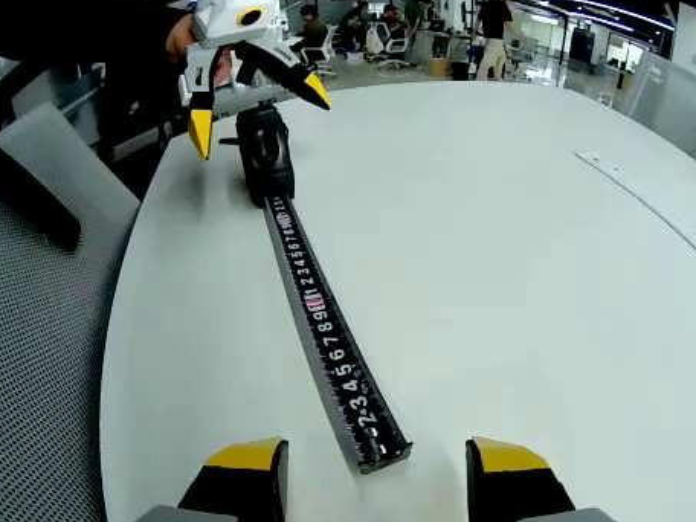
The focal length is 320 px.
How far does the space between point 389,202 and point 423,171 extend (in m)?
0.073

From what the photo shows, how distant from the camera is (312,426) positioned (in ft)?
0.489

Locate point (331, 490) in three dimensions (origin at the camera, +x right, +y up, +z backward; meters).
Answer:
(-0.009, -0.106, -0.123)

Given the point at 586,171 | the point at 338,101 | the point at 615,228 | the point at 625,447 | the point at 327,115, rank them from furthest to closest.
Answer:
the point at 338,101
the point at 327,115
the point at 586,171
the point at 615,228
the point at 625,447

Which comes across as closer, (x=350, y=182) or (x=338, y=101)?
(x=350, y=182)

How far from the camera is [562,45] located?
12.182 feet

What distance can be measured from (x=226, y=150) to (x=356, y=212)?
27.5 centimetres

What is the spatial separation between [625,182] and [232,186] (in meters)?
0.521

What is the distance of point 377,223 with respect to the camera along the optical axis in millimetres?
268

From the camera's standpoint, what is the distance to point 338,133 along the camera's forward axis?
1.422ft

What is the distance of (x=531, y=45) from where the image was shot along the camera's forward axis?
3868mm

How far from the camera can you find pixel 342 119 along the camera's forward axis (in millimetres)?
481

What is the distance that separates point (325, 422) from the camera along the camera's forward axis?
0.151 metres

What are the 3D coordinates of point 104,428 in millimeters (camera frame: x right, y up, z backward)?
(-163, -103, -146)

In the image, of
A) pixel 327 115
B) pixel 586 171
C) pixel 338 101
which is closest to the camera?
pixel 586 171

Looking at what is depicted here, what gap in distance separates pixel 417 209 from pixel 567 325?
15.8 cm

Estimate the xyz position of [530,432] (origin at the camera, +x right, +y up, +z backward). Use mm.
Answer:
(94, -87, -131)

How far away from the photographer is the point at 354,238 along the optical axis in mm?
255

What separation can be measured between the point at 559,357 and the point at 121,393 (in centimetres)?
28.5

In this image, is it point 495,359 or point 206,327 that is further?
point 206,327

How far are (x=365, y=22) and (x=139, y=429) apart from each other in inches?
225.88

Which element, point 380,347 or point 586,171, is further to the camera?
point 586,171

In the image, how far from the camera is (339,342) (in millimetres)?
170
